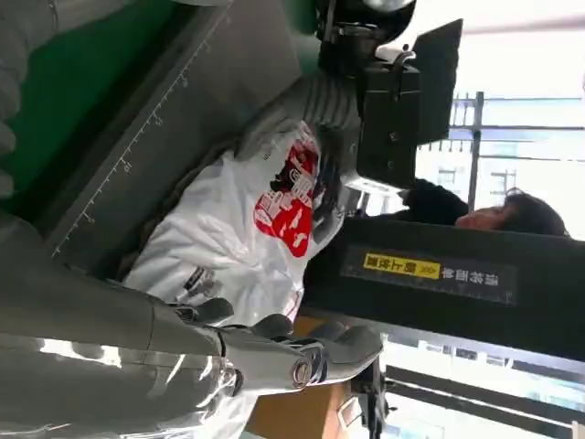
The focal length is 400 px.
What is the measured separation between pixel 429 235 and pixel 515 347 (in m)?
0.163

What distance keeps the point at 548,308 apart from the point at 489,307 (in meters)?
0.056

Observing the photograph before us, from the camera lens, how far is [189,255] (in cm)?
30.0

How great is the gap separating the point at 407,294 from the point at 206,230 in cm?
27.8

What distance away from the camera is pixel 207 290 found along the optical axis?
30.7 cm

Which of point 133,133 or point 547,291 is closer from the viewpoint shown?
point 133,133

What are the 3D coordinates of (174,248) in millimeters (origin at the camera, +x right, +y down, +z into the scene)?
(-89, 22, 292)

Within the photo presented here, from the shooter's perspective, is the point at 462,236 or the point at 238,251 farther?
the point at 462,236

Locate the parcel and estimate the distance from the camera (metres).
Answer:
(238, 239), 0.334 metres

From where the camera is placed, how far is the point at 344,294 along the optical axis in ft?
1.669

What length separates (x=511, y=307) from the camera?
1.425ft

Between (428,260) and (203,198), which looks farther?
(428,260)

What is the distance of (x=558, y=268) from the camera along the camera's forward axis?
44.4cm

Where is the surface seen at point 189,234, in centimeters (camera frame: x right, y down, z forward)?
(-8.0, 1.2, 30.3)

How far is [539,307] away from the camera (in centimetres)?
42.5

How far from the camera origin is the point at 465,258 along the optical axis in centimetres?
48.6

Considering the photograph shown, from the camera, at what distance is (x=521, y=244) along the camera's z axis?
1.558ft

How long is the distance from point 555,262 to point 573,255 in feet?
0.066
